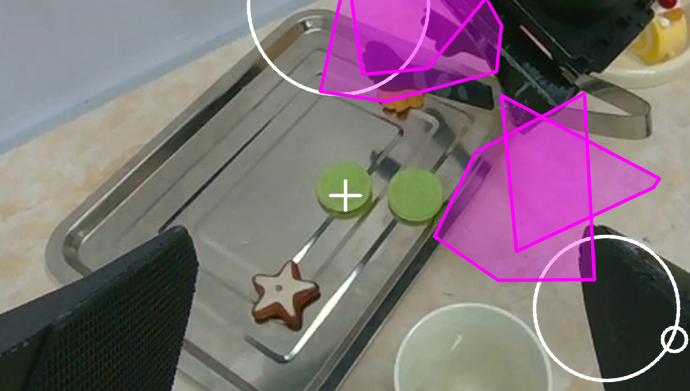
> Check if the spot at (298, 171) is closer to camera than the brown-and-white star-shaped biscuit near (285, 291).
No
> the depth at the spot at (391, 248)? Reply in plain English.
Relative to the camera, the spot at (391, 248) sits at a depth of 19.9 inches.
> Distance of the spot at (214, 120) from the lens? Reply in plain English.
The distance from the camera to the spot at (214, 120) comes out to 23.6 inches.
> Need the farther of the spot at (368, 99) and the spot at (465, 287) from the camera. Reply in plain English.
As for the spot at (368, 99) and the spot at (465, 287), the farther away is the spot at (368, 99).
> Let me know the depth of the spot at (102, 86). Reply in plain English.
The range from the camera to the spot at (102, 86) is 25.4 inches.
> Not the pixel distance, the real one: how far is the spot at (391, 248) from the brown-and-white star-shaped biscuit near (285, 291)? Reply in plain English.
The spot at (391, 248) and the brown-and-white star-shaped biscuit near (285, 291) are 3.4 inches apart.
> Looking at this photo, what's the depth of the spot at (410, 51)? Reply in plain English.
The spot at (410, 51) has a depth from the camera of 24.5 inches.
